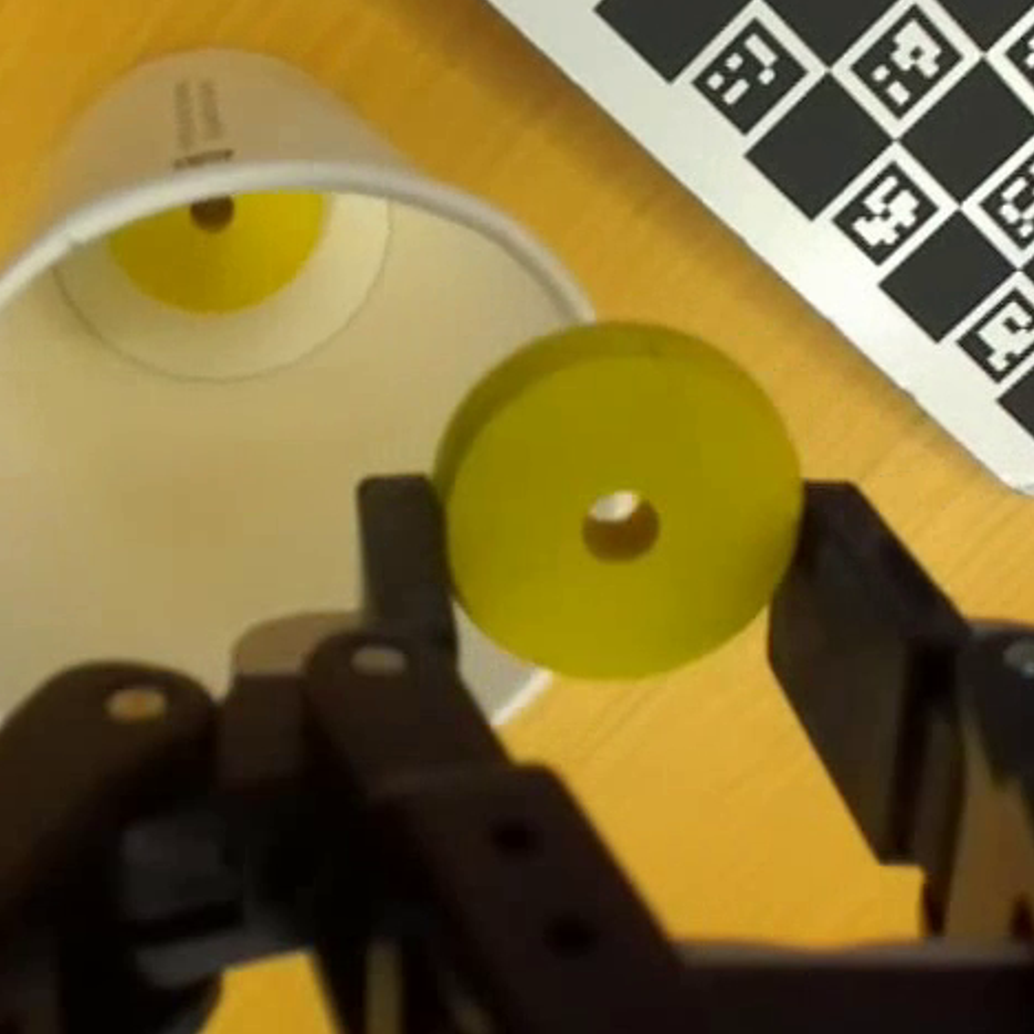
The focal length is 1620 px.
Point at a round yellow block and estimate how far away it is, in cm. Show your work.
Location: (613, 471)
Edge pixels: (589, 328), (655, 673)
Span in the image = sqrt((655 - 589)^2 + (673 - 328)^2) = 351 px
True span: about 3.7 cm
Distance from the camera = focal length * true span / span in the image = 1620 * 3.7 / 351 = 17.1 cm
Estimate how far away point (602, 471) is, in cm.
16.2
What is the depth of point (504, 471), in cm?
16.2
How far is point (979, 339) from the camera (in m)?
0.31
